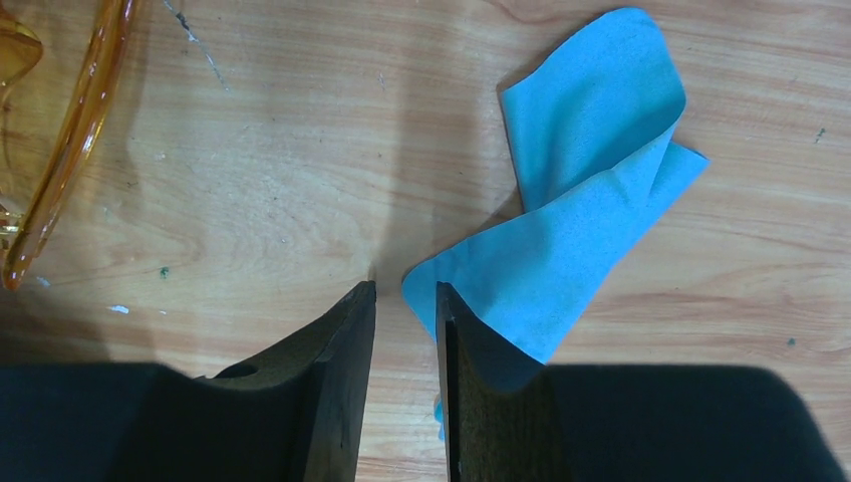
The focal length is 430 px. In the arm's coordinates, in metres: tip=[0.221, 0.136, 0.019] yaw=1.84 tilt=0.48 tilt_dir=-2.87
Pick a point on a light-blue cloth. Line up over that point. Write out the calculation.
Light-blue cloth: at (592, 110)
Going straight down, the gripper lands at: (404, 290)
Offset right in the image ≈ 0.053 m
Offset up in the image ≈ 0.062 m
Image right, in the arm's axes = (cos(yaw), sin(yaw)) = (cos(1.84), sin(1.84)) = (-0.266, 0.964)
Image up, in the arm's axes = (-sin(yaw), cos(yaw)) = (-0.964, -0.266)
Move = offset right · image right + offset up · image up = 0.053 · (-0.266, 0.964) + 0.062 · (-0.964, -0.266) = (-0.074, 0.035) m
Target = tip + move = (0.221, 0.136) + (-0.074, 0.035) = (0.147, 0.171) m
Distance to move = √((-0.074)² + 0.035²) = 0.082 m
Lined up before the move (within 0.02 m)? 0.082 ≥ 0.02, so no
